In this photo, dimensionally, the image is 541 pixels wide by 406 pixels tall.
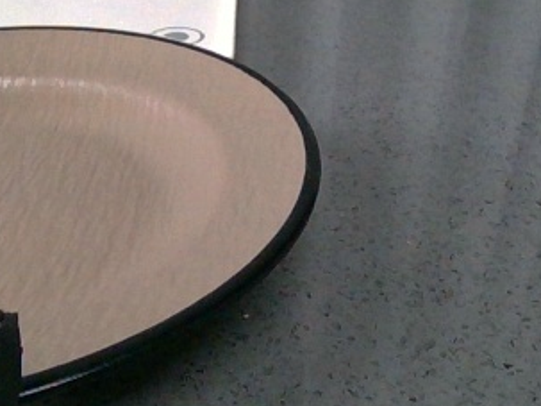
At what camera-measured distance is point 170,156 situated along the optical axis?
26.1cm

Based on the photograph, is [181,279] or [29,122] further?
[29,122]

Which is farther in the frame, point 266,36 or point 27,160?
point 266,36

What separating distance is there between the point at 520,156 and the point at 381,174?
70 millimetres

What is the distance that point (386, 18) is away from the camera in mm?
500

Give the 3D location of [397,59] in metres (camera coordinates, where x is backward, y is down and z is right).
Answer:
(-0.431, -0.087, 0.076)

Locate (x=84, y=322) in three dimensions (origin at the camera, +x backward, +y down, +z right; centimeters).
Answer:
(-16.8, 2.8, -4.4)

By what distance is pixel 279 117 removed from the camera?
9.81 inches

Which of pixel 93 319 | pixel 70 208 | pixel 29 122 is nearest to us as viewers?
pixel 93 319

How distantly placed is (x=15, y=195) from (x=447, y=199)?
17.1 cm

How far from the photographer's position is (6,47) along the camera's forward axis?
0.30 m

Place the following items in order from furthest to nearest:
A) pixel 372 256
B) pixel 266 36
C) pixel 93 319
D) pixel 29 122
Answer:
pixel 266 36 > pixel 29 122 > pixel 372 256 > pixel 93 319

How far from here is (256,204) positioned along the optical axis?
0.21m

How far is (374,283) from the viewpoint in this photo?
249 mm

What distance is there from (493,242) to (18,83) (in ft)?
0.67

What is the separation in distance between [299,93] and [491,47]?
0.493ft

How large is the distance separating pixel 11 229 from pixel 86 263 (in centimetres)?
3.2

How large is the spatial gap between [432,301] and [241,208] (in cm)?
7.7

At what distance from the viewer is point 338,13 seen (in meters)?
0.51

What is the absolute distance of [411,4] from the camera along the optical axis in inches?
20.97

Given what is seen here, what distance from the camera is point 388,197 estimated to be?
0.978 ft

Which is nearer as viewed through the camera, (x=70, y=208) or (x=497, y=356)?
(x=497, y=356)

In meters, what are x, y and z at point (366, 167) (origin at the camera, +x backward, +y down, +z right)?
(-0.318, -0.016, 0.043)
